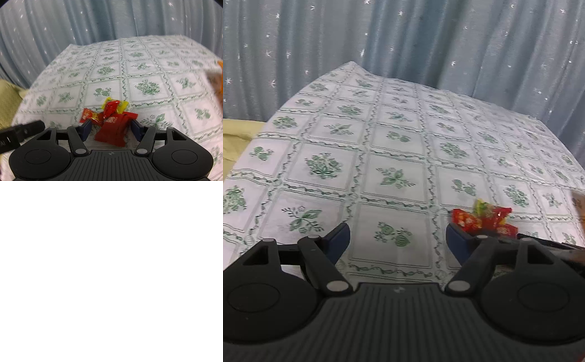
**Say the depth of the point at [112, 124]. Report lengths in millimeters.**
about 140 millimetres

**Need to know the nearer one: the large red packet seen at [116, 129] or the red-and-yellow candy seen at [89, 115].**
the large red packet

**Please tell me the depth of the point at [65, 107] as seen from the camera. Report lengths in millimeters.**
about 228 millimetres

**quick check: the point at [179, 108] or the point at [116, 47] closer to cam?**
the point at [179, 108]

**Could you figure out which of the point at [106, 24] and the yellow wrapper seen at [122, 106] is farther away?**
the point at [106, 24]

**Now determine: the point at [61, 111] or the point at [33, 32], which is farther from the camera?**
the point at [33, 32]

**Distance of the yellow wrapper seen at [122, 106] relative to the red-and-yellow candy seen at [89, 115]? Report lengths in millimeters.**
about 60 millimetres

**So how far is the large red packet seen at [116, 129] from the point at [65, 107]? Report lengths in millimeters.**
about 149 millimetres

